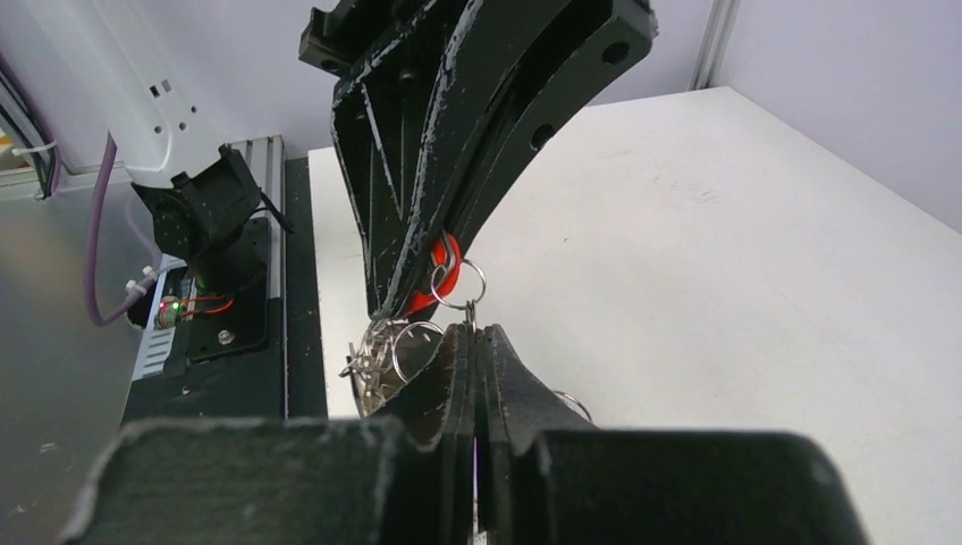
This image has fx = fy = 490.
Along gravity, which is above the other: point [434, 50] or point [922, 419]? Point [434, 50] is higher.
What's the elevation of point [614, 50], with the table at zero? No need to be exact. Its height is 31 cm.
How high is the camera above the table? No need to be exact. The camera is at 36 cm.
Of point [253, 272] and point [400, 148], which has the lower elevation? Point [253, 272] is lower.
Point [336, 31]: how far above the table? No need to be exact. Its height is 31 cm.
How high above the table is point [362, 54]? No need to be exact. It's 30 cm up.
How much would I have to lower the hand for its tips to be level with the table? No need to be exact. The drop is 24 cm.
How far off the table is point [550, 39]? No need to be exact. Its height is 31 cm.
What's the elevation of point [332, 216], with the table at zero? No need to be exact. It's 0 cm up.
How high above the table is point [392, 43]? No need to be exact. It's 30 cm up.
